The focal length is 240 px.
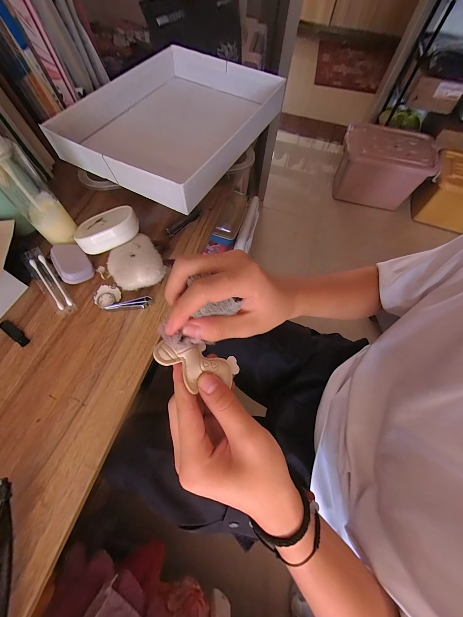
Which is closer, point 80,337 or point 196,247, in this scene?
point 80,337

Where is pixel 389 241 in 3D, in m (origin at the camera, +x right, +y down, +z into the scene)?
(0.987, -0.421, 1.488)

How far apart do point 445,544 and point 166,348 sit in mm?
272

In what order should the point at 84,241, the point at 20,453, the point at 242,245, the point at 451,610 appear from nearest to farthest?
the point at 451,610 → the point at 20,453 → the point at 84,241 → the point at 242,245

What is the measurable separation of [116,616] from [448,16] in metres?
2.35

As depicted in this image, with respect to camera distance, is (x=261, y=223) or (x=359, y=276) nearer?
(x=359, y=276)

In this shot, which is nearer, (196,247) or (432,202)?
(196,247)

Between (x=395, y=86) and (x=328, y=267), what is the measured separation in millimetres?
1408

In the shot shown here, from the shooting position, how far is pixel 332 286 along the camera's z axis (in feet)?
0.98

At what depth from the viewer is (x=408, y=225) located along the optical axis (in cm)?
144.2

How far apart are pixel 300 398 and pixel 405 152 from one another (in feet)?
5.23

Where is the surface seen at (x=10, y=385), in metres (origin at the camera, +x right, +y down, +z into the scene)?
(-0.245, 0.085, 0.264)

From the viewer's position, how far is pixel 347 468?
0.33m

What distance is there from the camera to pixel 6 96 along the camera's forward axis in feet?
1.06

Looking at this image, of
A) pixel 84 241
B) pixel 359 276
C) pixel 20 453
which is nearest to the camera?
pixel 20 453

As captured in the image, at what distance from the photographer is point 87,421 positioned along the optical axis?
251 mm

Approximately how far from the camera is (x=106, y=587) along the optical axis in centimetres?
41.8

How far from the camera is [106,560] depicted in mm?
473

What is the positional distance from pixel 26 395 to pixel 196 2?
0.82m

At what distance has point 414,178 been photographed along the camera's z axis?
125.7 centimetres

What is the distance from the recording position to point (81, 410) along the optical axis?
0.837 feet

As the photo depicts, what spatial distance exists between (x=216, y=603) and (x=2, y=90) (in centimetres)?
108.6

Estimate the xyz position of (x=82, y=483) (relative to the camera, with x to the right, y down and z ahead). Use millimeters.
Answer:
(-143, 168, 228)
